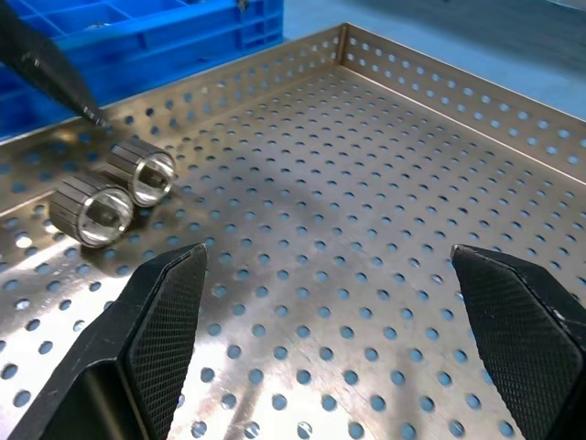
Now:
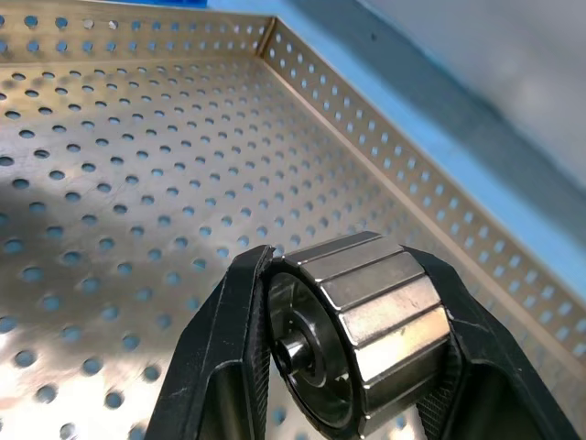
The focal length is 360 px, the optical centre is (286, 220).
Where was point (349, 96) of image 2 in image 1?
[436, 70]
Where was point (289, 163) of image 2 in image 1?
[394, 153]
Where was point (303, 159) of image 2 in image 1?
[406, 146]
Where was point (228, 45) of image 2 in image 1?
[310, 64]
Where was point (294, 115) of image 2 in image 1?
[386, 107]
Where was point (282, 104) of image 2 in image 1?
[372, 100]
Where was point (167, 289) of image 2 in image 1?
[319, 285]
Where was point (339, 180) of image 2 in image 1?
[447, 155]
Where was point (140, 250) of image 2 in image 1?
[290, 258]
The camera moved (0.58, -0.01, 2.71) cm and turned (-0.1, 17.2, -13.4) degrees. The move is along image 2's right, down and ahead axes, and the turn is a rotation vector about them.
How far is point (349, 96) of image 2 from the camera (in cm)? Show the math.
In image 1: (436, 70)
Lens distortion: small
With the camera's turn undone = (436, 70) rotated by (0.1, -17.2, 13.4) degrees = (348, 106)
Parallax in y = 106 - 96 = 10 px
Pixels from centre = 106 - 220 = -114 px
Depth = (focal length · move down - pixels from centre · move ahead) / parallax = (360 · (-0.01) - (-114) · 2.71) / 10 = (-3.6 - (-308.94)) / 10 = 305.34 / 10 = 30.5 cm
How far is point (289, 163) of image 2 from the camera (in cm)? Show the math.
In image 1: (394, 153)
Lens distortion: small
With the camera's turn undone = (394, 153) rotated by (0.1, -17.2, 13.4) degrees = (296, 169)
Parallax in x = 296 - 289 = 7 px, too small to triangulate
Depth ≈ 26.1 cm
